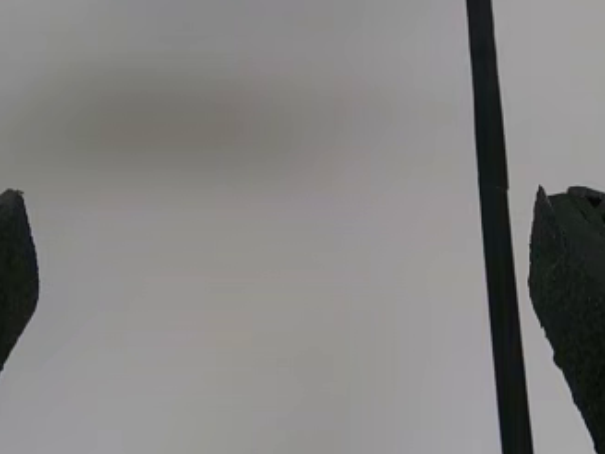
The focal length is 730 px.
Prompt: How far into the scene is the spot at pixel 273,45, counting from the camera? Roughly is fine. Use a full sentence.
Response: From the viewpoint of this photo, the spot at pixel 273,45 is 51 cm away.

Prompt: So how far is the spot at pixel 224,47 from the spot at pixel 327,394? Roughly is fine. Use a full sentence.
Response: The vector from the spot at pixel 224,47 to the spot at pixel 327,394 has a length of 25 cm.

Prompt: Can you tell if the spot at pixel 224,47 is more than 100 cm away from the camera? Yes or no?
Response: no

Prompt: Please report the distance between the lens and the spot at pixel 122,98. Roughly is fine. Use a full sentence.
Response: The spot at pixel 122,98 lies at roughly 50 cm from the camera.

Prompt: what's the real distance the spot at pixel 159,303 to the spot at pixel 487,65
Roughly is fine. Use a full sentence.
Response: From the spot at pixel 159,303 to the spot at pixel 487,65 it is 27 cm.

Prompt: Camera distance of the spot at pixel 487,65? Roughly is fine. Use a full sentence.
Response: Looking through the camera, the spot at pixel 487,65 is about 50 cm away.

Prompt: Depth reading at the spot at pixel 513,168? Roughly is fine. Use a full sentence.
Response: From where the picture was taken, the spot at pixel 513,168 is about 47 cm away.

